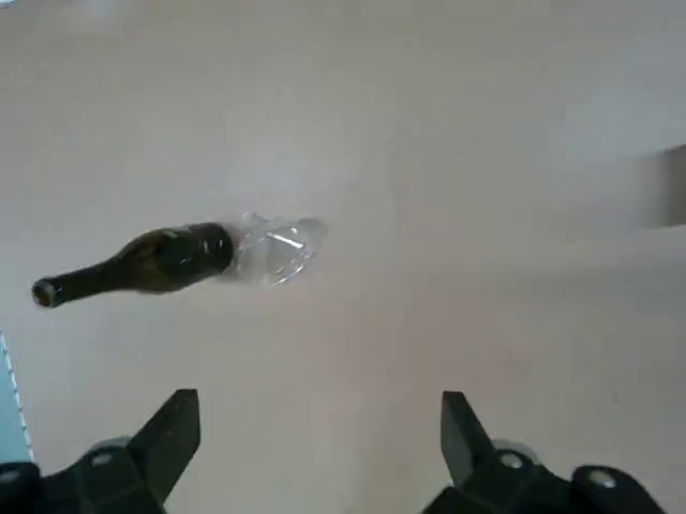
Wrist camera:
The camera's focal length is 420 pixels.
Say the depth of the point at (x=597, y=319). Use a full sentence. The estimated depth of the point at (x=597, y=319) from the camera is 56.4 centimetres.
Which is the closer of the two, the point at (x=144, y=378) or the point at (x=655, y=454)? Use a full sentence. In the depth comparison of the point at (x=144, y=378) and the point at (x=655, y=454), the closer one is the point at (x=655, y=454).
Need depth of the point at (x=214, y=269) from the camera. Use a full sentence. The scene depth at the point at (x=214, y=269) is 60.7 centimetres.
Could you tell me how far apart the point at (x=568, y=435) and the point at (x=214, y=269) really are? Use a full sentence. The straight-line distance between the point at (x=568, y=435) and the point at (x=214, y=269) is 56.9 centimetres.
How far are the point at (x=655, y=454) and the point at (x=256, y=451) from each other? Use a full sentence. The distance separating the point at (x=655, y=454) and the point at (x=256, y=451) is roughly 60.2 centimetres.
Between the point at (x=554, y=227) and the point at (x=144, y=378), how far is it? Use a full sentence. A straight line from the point at (x=144, y=378) to the point at (x=554, y=227) would be 69.9 centimetres long.
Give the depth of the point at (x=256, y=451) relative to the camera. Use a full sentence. Relative to the camera, the point at (x=256, y=451) sits at a depth of 70.4 centimetres.
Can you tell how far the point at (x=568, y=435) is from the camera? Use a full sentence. Seen from the camera, the point at (x=568, y=435) lies at a depth of 59.9 centimetres.
